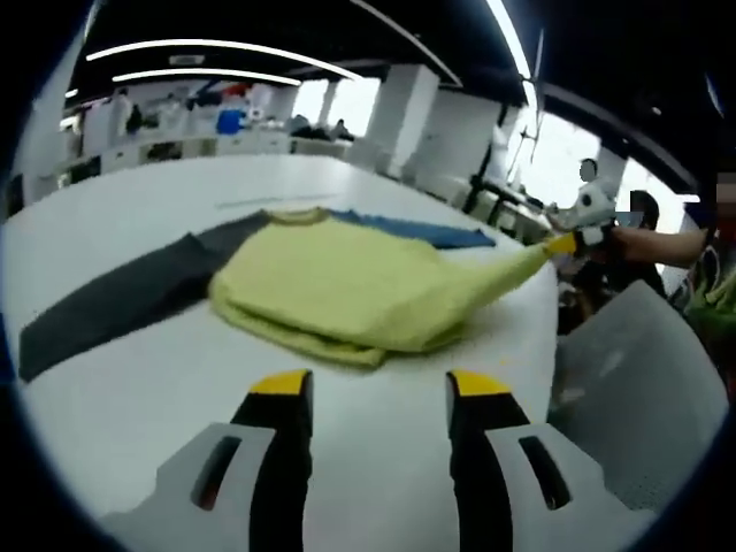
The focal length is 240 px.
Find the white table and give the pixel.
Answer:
(138, 391)

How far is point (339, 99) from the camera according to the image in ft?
15.698

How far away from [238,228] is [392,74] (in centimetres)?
464.5

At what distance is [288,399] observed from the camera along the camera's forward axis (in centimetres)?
7.7

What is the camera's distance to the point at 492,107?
11.514 ft

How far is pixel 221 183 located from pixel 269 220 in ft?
0.925

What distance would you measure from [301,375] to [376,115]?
4710 millimetres

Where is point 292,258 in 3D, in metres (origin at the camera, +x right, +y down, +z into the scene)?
(-0.106, -0.017, 0.293)

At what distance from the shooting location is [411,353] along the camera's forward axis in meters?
0.215

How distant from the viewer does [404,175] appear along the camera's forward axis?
3863 mm

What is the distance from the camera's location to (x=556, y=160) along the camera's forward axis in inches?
120.69

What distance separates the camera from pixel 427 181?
180.19 inches

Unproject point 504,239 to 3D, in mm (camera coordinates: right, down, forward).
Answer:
(397, -100, 687)

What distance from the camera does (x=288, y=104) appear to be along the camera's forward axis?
4911 millimetres

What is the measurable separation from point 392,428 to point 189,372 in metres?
0.158

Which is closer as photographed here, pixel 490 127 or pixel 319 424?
pixel 319 424

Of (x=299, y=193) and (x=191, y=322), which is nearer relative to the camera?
(x=191, y=322)

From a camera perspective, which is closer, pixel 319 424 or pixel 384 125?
pixel 319 424
